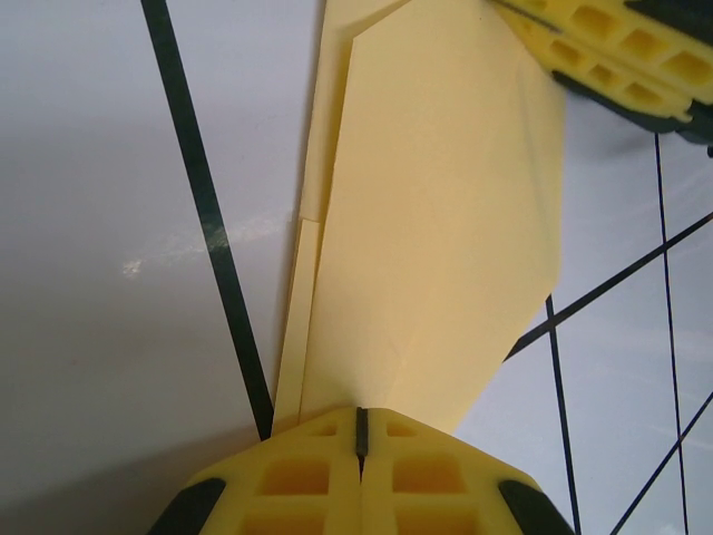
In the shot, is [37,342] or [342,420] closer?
[37,342]

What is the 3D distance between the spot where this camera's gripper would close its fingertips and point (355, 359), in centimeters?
1.5

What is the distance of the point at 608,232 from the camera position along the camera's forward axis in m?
0.166

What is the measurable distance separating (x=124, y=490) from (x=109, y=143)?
0.180ft

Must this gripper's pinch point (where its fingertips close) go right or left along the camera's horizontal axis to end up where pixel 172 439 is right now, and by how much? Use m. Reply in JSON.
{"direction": "left", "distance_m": 0.032}

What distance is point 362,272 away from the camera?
9.6 cm

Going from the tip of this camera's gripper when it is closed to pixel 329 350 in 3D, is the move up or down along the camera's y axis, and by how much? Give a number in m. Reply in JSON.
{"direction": "up", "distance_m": 0.017}

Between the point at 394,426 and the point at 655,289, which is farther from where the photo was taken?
the point at 655,289

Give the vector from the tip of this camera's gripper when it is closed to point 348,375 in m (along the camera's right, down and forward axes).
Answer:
(-0.003, -0.012, 0.001)

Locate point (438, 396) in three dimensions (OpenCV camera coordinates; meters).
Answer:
(0.021, 0.032, 0.113)

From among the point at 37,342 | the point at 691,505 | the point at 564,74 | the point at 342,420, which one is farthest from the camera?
the point at 691,505

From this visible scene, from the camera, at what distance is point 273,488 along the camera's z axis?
70 millimetres

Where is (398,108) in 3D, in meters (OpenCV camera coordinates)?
(0.010, -0.036, 0.099)

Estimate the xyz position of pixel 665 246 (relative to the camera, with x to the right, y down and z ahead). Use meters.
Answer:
(0.143, -0.011, 0.201)

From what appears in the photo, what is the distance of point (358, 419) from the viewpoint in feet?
0.275

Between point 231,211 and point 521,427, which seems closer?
point 231,211

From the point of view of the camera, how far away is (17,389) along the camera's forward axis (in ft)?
0.201

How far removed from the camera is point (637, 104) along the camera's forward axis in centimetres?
12.3

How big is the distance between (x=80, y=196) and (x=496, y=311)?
0.104m

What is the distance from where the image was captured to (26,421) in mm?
62

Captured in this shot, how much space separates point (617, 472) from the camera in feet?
0.583

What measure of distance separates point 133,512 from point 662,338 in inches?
8.70

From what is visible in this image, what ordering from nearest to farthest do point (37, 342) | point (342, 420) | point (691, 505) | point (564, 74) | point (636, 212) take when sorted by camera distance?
point (37, 342) → point (342, 420) → point (564, 74) → point (636, 212) → point (691, 505)

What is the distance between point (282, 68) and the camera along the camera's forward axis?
8.4 centimetres

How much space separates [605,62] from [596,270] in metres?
0.076

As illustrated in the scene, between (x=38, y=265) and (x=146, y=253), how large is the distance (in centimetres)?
1.4

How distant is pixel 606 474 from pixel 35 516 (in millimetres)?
187
